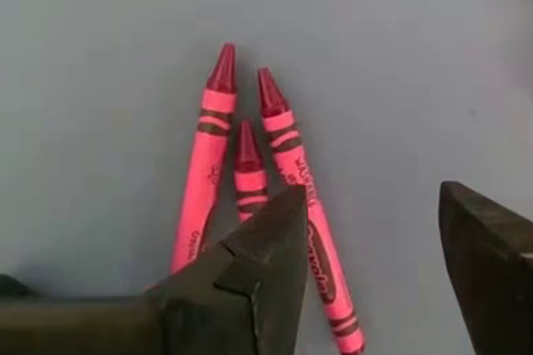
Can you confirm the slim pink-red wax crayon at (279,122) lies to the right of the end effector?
no

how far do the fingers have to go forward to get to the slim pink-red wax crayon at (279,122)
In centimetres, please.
1.9 centimetres

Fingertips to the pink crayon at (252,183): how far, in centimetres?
3.5 centimetres

